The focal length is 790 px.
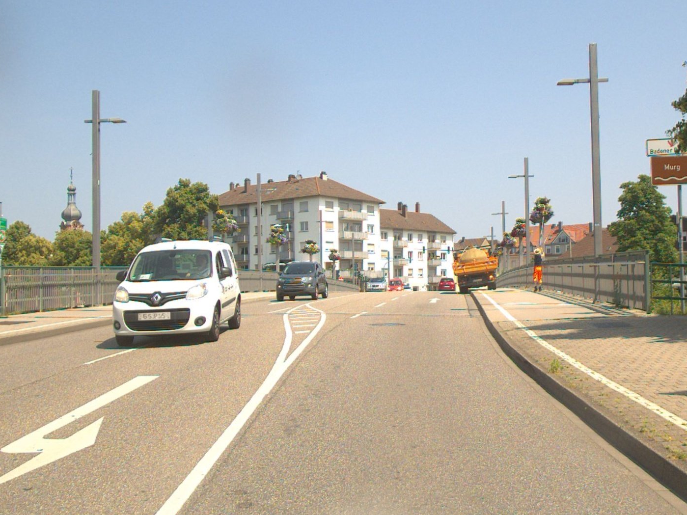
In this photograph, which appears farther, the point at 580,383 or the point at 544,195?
the point at 544,195

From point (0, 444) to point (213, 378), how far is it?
3243 mm

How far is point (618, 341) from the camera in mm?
11503

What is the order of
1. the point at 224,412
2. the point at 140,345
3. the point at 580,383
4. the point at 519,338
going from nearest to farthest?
1. the point at 224,412
2. the point at 580,383
3. the point at 519,338
4. the point at 140,345

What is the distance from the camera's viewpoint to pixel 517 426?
273 inches

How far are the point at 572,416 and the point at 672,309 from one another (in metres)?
10.4

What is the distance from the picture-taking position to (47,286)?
23.9m

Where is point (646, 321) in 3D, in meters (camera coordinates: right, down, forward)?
(5.45, 1.10, 13.99)

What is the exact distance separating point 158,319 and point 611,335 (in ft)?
25.1

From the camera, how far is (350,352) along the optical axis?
39.6ft

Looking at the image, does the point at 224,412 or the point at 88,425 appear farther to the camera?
the point at 224,412

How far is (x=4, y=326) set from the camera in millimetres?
18344

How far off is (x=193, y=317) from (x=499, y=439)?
846 cm

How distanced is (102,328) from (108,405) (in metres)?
11.7

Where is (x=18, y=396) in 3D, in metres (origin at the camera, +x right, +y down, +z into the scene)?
(-3.56, 1.46, 8.96)

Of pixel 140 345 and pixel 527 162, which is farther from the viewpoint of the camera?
pixel 527 162

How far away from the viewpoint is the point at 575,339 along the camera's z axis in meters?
12.2

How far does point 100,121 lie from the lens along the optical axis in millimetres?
27503

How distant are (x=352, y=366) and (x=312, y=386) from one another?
1.55 m

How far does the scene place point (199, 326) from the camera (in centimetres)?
1403

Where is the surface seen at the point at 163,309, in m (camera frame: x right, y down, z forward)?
(-3.08, 0.85, 13.82)

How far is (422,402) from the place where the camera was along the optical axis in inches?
316

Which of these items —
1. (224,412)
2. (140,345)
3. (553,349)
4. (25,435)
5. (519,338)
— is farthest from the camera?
(140,345)
